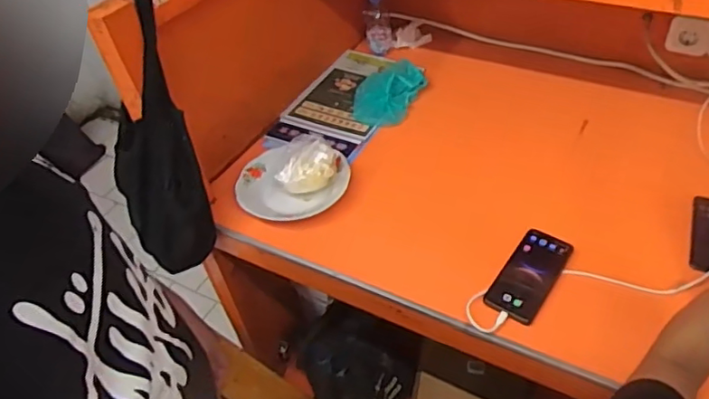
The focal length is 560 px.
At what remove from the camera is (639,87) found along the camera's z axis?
1228 millimetres

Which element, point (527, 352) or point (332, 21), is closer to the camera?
point (527, 352)

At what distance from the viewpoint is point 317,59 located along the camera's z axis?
1.283 meters

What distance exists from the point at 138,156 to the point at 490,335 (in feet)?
2.057

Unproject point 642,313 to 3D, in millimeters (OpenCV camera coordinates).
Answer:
(414, 163, 794)

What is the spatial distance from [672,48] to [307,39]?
768 mm

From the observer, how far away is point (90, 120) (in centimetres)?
255.2

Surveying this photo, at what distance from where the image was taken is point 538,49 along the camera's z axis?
135.2cm

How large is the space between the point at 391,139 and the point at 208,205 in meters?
0.382

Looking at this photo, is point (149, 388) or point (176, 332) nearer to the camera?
point (149, 388)

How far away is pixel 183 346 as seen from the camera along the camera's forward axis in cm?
57.7

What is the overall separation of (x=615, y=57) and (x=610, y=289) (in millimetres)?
661

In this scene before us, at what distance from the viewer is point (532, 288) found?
85.4 cm

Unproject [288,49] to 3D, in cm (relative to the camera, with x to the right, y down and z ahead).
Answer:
(-13.8, -32.0, 118.2)

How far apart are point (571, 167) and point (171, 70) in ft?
2.459

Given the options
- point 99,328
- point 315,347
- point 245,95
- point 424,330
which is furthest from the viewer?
point 315,347

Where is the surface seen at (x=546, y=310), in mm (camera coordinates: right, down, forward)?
(287, 164, 831)

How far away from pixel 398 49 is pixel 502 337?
83.4 cm

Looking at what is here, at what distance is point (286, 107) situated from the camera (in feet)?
4.092

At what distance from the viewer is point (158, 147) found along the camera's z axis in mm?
934

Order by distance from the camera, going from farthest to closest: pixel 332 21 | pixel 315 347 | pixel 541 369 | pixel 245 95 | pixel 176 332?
pixel 315 347 → pixel 332 21 → pixel 245 95 → pixel 541 369 → pixel 176 332

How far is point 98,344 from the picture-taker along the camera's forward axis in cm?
45.9

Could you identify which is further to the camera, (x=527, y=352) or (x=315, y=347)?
(x=315, y=347)
